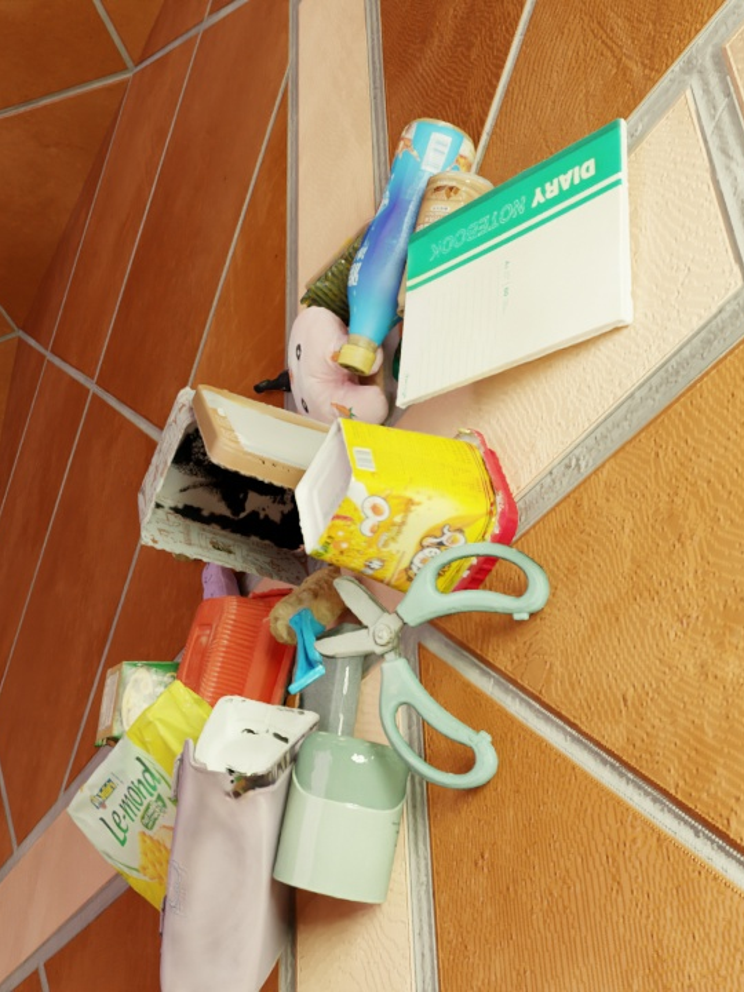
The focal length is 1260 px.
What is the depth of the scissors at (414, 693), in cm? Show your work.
Edge pixels: (460, 544), (460, 790)
Actual size across the view ≈ 16.1 cm
Size in the image = 790 - 544 = 246 px
Depth = focal length × actual size / size in the image = 1260 × 16.1 / 246 = 82.5 cm
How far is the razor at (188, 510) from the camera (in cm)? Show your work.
Edge pixels: (182, 437), (201, 560)
Actual size across the view ≈ 14.8 cm
Size in the image = √((201 - 182)² + (560 - 437)²) = 124 px
Depth = focal length × actual size / size in the image = 1260 × 14.8 / 124 = 150.4 cm
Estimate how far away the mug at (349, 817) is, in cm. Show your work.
Edge pixels: (358, 738), (326, 896)
Actual size across the view ≈ 11.6 cm
Size in the image = √((358 - 326)² + (896 - 738)²) = 161 px
Depth = focal length × actual size / size in the image = 1260 × 11.6 / 161 = 90.8 cm
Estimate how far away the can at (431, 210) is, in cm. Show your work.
Edge pixels: (489, 182), (400, 311)
Actual size across the view ≈ 12.6 cm
Size in the image = √((489 - 400)² + (311 - 182)²) = 157 px
Depth = focal length × actual size / size in the image = 1260 × 12.6 / 157 = 101.1 cm
